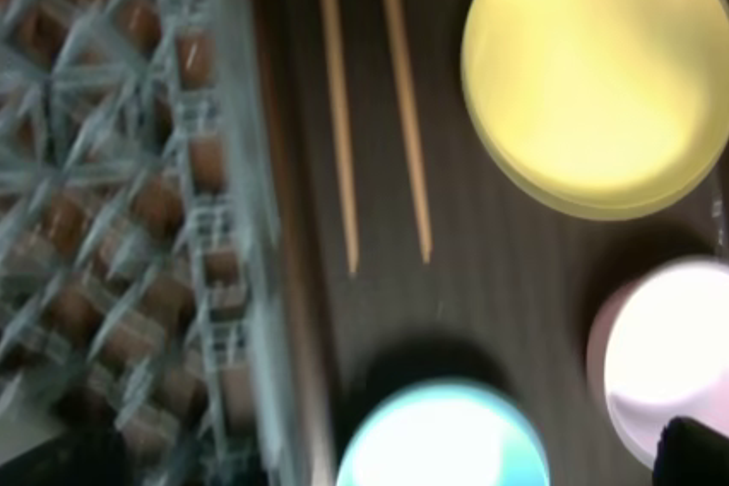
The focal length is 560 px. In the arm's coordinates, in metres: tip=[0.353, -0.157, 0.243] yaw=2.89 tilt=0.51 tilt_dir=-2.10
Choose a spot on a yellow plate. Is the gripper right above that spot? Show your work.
Yellow plate: at (603, 62)
Where the gripper would land: (320, 322)
Gap right in the picture ≈ 0.179 m
Gap up in the picture ≈ 0.167 m
Picture right, in the arm's axes = (cos(yaw), sin(yaw)) = (cos(2.89), sin(2.89)) = (-0.969, 0.249)
Picture up, in the arm's axes = (-sin(yaw), cos(yaw)) = (-0.249, -0.969)
Move = gap right × picture right + gap up × picture up = 0.179 × (-0.969, 0.249) + 0.167 × (-0.249, -0.969) = (-0.215, -0.117) m
Target = tip + move = (0.353, -0.157) + (-0.215, -0.117) = (0.138, -0.274) m
Length of the move = √((-0.215)² + (-0.117)²) = 0.245 m
Lined up (within 0.02 m)? 0.245 ≥ 0.02, so no
